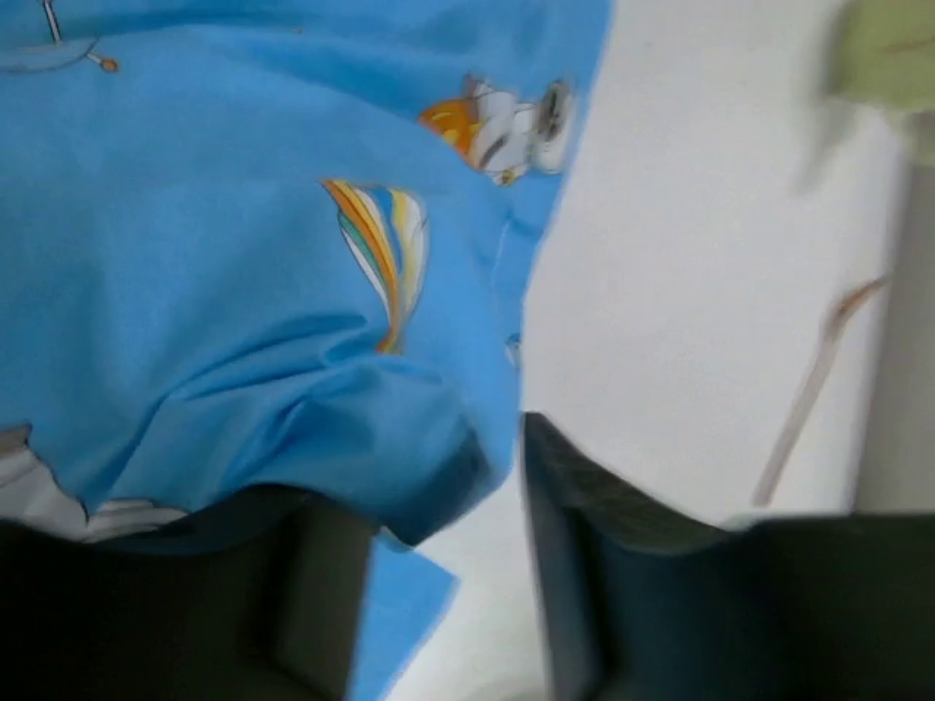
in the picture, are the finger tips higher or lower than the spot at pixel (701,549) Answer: Higher
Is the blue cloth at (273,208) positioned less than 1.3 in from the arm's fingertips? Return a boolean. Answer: False
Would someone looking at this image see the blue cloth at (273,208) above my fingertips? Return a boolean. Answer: True
